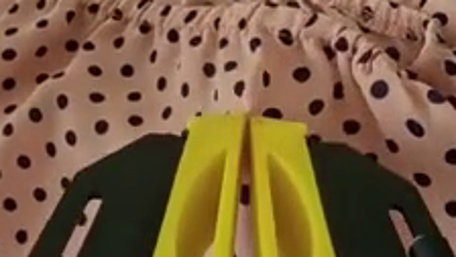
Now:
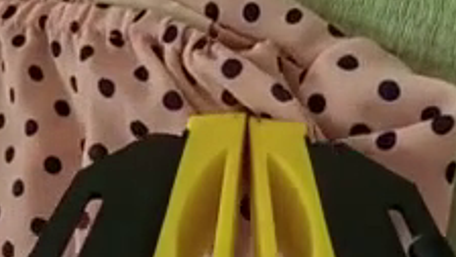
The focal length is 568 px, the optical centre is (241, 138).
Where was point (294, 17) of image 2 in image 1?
out of view
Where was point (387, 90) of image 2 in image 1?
out of view
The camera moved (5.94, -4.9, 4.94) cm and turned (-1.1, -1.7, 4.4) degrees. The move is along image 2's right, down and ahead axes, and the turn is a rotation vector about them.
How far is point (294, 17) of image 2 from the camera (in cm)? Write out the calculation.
Match in image 1: out of view, so can't triangulate
Depth ≈ 18.6 cm
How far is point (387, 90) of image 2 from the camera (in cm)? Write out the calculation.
Match in image 1: out of view, so can't triangulate
Depth ≈ 16.2 cm
